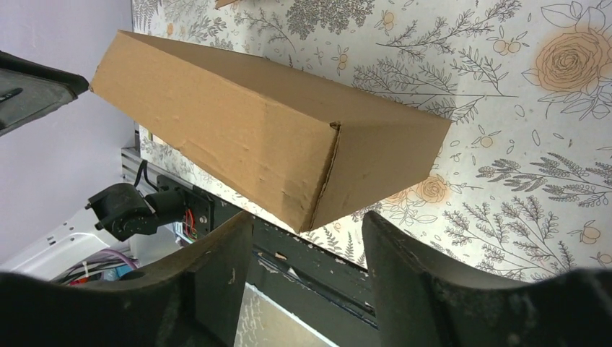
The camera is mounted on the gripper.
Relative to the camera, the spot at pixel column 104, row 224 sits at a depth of 48 cm.
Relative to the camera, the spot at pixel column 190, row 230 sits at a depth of 61 cm.
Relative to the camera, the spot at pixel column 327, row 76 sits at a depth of 36 cm.
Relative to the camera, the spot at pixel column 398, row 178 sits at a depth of 23 cm.
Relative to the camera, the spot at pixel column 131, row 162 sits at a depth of 76 cm.
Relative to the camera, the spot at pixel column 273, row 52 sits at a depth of 40 cm.
